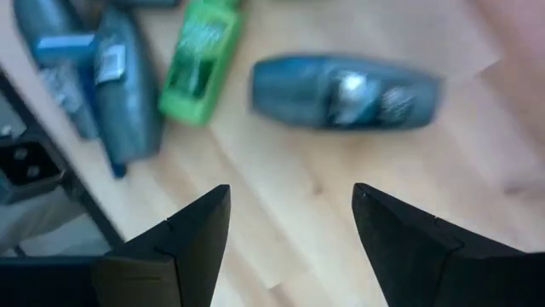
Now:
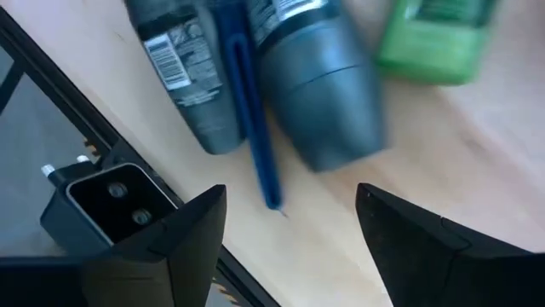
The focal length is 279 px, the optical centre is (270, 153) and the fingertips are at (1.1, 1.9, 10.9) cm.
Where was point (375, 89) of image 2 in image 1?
[153, 123]
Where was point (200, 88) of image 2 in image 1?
[73, 103]
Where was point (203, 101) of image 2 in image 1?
[76, 111]
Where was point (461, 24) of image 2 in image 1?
[187, 95]
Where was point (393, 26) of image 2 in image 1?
[163, 91]
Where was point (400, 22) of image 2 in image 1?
[165, 89]
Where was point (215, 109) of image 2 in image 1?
[81, 117]
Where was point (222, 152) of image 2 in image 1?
[88, 141]
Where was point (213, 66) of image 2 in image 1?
[77, 92]
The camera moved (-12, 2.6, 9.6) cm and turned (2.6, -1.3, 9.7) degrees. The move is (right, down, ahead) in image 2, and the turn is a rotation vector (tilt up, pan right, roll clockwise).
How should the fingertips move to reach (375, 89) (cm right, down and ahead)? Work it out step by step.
In image 1: (153, 123)
Lens distortion: small
Without the rotation = (153, 123) rotated by (-2.6, 1.3, -9.7) degrees = (158, 155)
Parallax in x = 158 - 375 = -217 px
Pixels from centre = 158 - 270 = -112 px
Depth = (focal length * move right - pixels from centre * move ahead) / parallax = (279 * (-12) - (-112) * 9.6) / (-217) = (-3348 - (-1075.2)) / (-217) = -2272.8 / (-217) = 10.5 cm
Right of the camera = (x - centre x) * depth / focal length = (375 - 270) * 10.5 / 279 = 4.0 cm
Down from the camera = (y - centre y) * depth / focal length = (89 - 153) * 10.5 / 279 = -2.4 cm
From the fingertips = (right, down, depth) - fingertips = (4.0, -2.4, 10.5) - (1.1, 1.9, 10.9) = (2.9, -4.3, -0.4) cm
Is that point where the fingertips would close? no
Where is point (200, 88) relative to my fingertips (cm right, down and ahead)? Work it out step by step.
In image 1: (73, 103)
Lens distortion: small
Without the rotation = (73, 103) rotated by (-2.6, 1.3, -9.7) degrees = (79, 149)
Parallax in x = 79 - 200 = -121 px
Pixels from centre = 79 - 270 = -191 px
Depth = (focal length * move right - pixels from centre * move ahead) / parallax = (279 * (-12) - (-191) * 9.6) / (-121) = (-3348 - (-1833.6)) / (-121) = -1514.4 / (-121) = 12.5 cm
Right of the camera = (x - centre x) * depth / focal length = (200 - 270) * 12.5 / 279 = -3.1 cm
Down from the camera = (y - centre y) * depth / focal length = (88 - 153) * 12.5 / 279 = -2.9 cm
From the fingertips = (right, down, depth) - fingertips = (-3.1, -2.9, 12.5) - (1.1, 1.9, 10.9) = (-4.2, -4.8, 1.6) cm
Is that point where the fingertips would close? no
